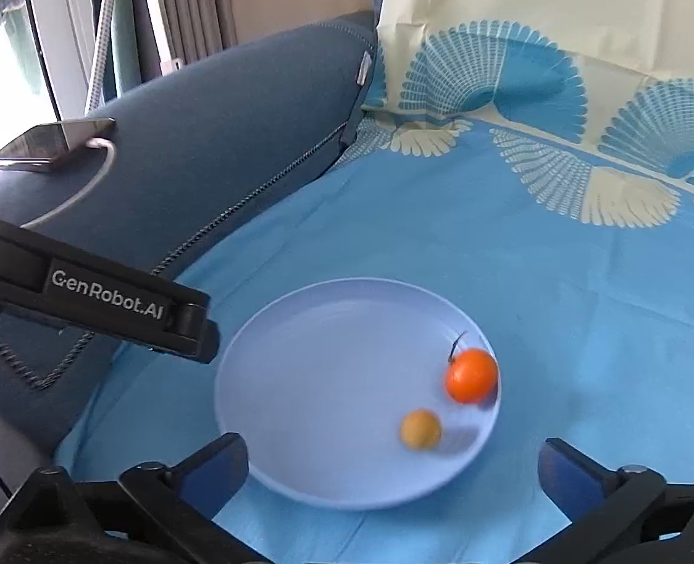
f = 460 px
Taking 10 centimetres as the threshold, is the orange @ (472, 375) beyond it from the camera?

yes

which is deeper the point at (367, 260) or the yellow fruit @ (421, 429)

the point at (367, 260)

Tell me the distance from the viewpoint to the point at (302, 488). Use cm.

26.2 centimetres

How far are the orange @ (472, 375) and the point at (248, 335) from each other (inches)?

6.6 inches

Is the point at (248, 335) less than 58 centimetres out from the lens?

yes

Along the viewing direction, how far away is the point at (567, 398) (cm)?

30.1 centimetres

